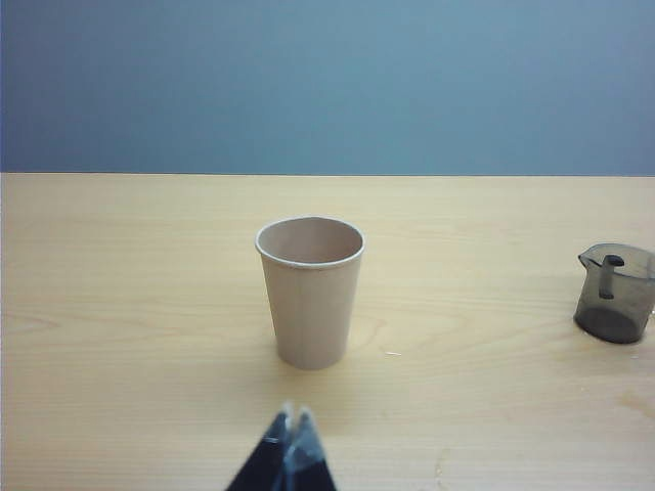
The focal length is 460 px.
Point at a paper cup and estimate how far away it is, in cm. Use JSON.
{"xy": [309, 291], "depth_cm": 29.6}
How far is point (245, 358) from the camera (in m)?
0.346
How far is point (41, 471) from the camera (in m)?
0.261
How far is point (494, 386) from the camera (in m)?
0.324
